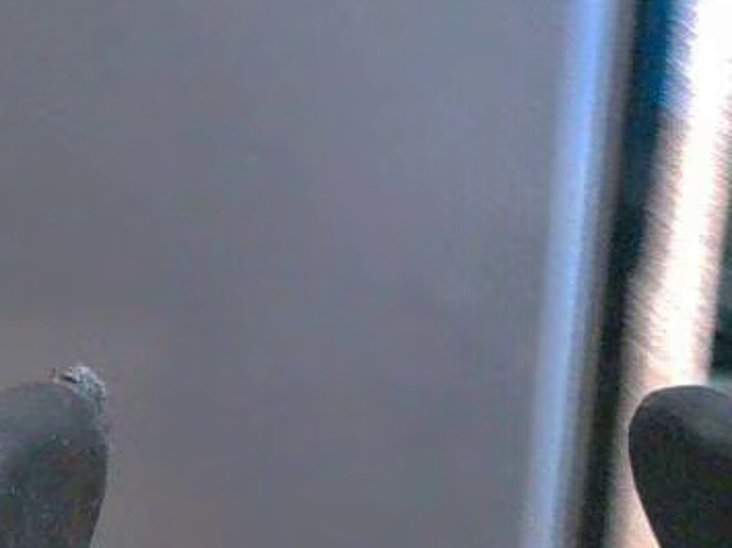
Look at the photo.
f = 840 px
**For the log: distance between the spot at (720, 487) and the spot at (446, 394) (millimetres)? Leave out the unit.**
169

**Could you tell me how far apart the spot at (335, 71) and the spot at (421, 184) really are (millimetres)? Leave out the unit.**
40

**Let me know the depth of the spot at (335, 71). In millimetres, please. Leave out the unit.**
246

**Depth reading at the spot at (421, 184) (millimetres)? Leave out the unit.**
247

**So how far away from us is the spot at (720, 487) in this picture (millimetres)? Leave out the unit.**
84

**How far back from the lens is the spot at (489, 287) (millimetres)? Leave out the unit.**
248

